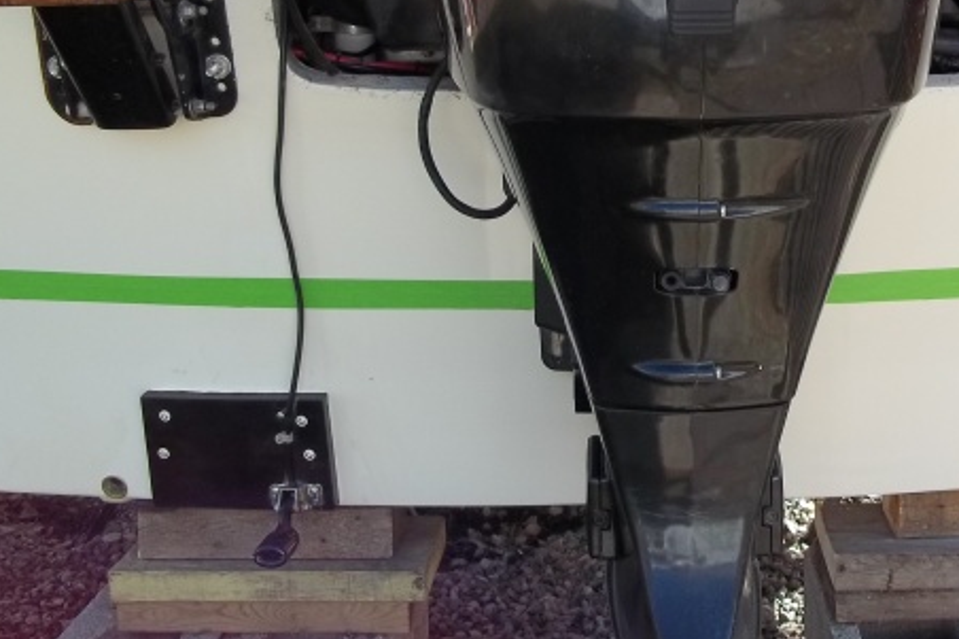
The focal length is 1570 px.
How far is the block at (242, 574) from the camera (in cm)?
208.1
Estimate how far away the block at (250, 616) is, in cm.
208.1
